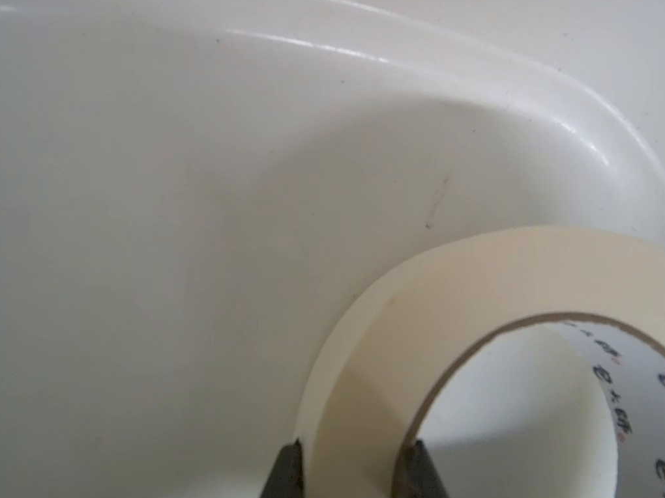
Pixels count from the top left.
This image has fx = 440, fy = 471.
### Tell me the distance from the camera to the spot at [68, 276].
4.2in

### In the actual world, the spot at [192, 403] is how far from the spot at [542, 151]?
5.2in

### Estimate how far the spot at [133, 192] lies from the spot at [115, 337] in the physical scene.
1.3in

### Give the 3D distance separating the spot at [538, 122] and the spot at [68, 276].
5.7in

### Can you tell how far the spot at [538, 122] is from the camera?
5.7in

### The spot at [115, 337]: less than 2in from camera?
No

### Say the depth of the spot at [542, 151].
5.8in

